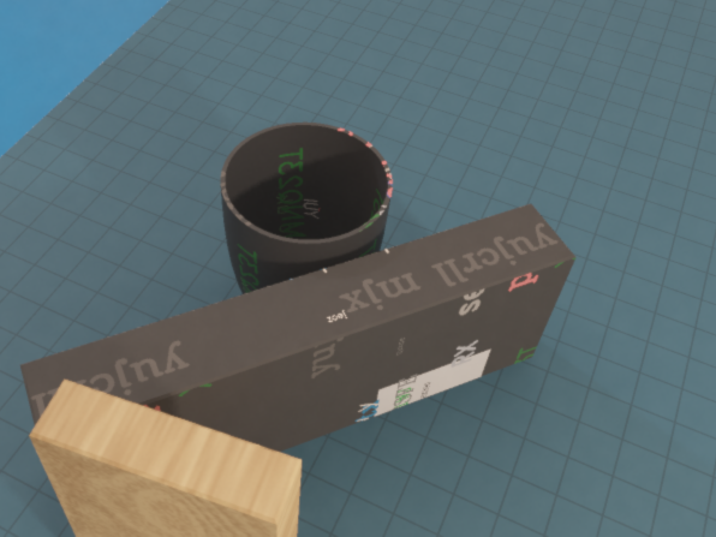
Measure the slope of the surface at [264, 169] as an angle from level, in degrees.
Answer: 88 deg
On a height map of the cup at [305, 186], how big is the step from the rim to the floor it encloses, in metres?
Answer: 0.064 m
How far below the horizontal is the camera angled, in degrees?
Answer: 50 deg
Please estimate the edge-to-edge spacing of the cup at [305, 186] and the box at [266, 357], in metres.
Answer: 0.005 m
